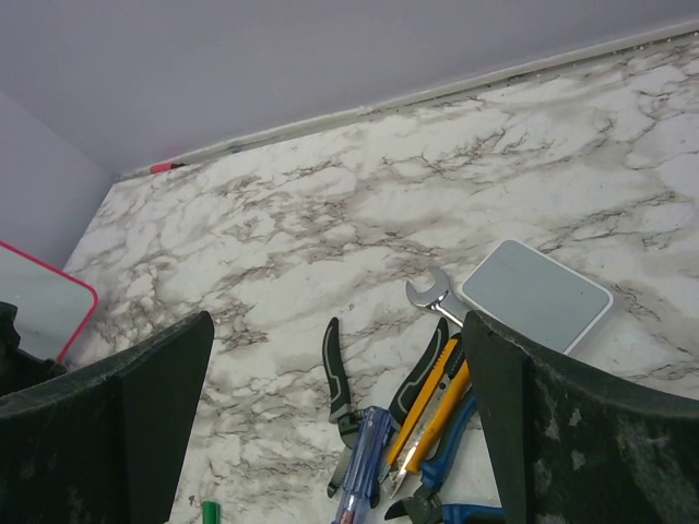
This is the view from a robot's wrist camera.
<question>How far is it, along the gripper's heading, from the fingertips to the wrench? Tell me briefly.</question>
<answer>Approx. 15.0 centimeters.</answer>
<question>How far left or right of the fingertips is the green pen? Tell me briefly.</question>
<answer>It's 12.7 centimeters left.</answer>
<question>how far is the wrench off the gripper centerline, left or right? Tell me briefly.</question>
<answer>For the wrench: 8.8 centimeters right.</answer>
